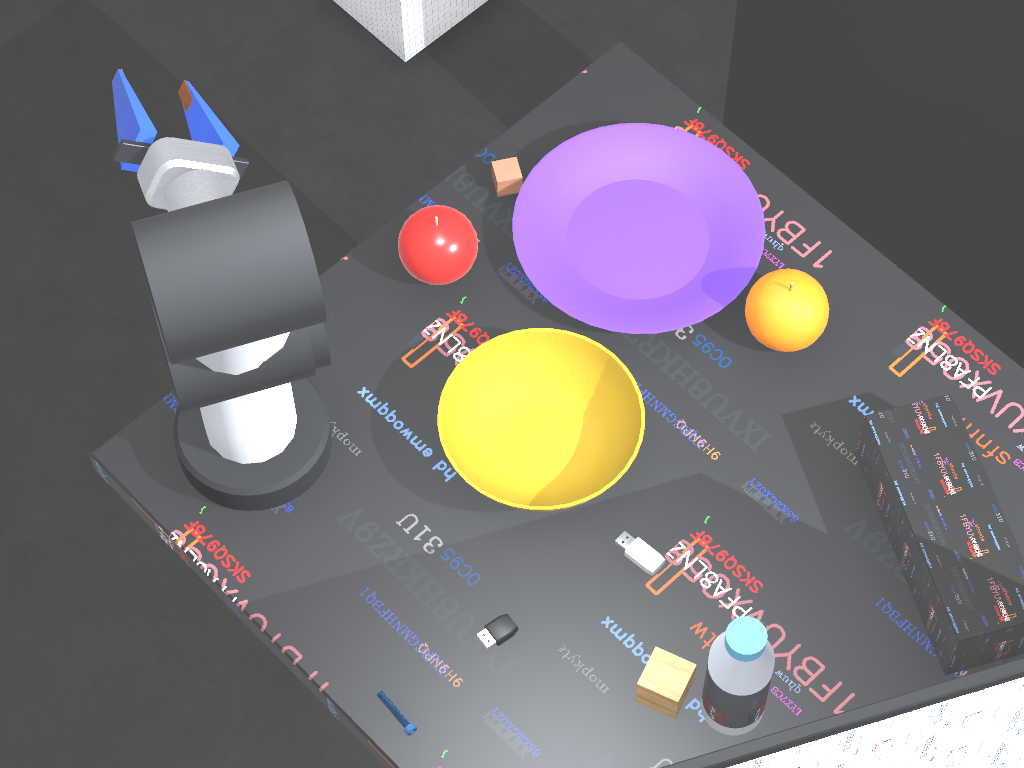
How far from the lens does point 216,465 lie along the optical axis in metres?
1.859

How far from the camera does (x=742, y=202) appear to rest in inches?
78.74

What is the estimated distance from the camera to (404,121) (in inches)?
114.14

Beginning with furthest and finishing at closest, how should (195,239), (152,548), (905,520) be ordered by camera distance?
(152,548) → (905,520) → (195,239)

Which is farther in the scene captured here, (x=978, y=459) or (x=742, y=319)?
(x=742, y=319)

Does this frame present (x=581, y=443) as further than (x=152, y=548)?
No

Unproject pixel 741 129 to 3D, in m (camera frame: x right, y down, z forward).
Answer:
(0.238, -0.264, 2.416)

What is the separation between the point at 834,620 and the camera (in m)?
1.827

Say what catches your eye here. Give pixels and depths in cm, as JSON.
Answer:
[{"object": "bowl", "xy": [541, 419], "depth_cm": 191.3}]

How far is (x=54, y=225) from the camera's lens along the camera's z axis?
2.826 metres

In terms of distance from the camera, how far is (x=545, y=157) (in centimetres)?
201.8

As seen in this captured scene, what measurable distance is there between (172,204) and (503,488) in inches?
13.63

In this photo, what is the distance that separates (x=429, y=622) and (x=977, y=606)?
0.422 meters

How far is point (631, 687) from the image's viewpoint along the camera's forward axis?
1.800 metres

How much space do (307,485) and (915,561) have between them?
19.13 inches

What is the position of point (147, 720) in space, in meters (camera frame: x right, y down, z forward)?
(-0.392, 0.362, 2.509)

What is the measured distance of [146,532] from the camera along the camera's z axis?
2.620 meters

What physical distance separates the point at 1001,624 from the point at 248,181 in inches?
53.99
